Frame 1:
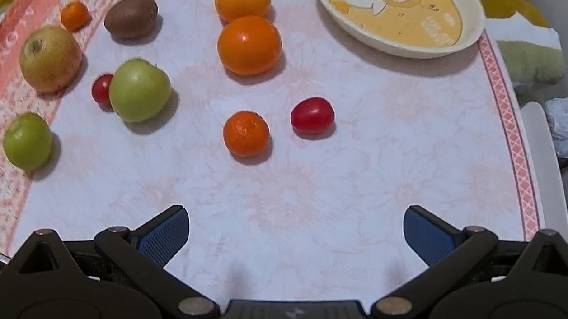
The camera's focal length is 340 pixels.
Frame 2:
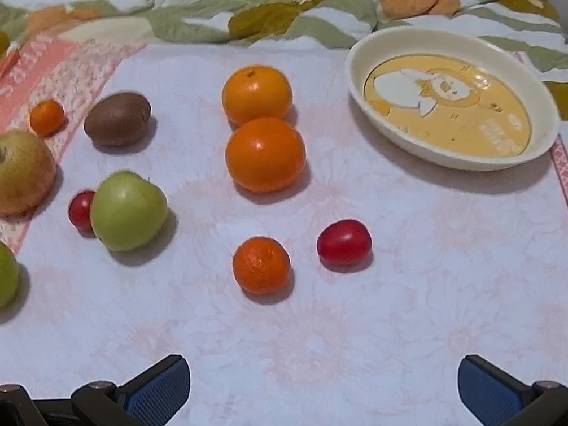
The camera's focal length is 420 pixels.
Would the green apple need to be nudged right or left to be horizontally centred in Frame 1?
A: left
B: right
B

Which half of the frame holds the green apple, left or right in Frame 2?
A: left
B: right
A

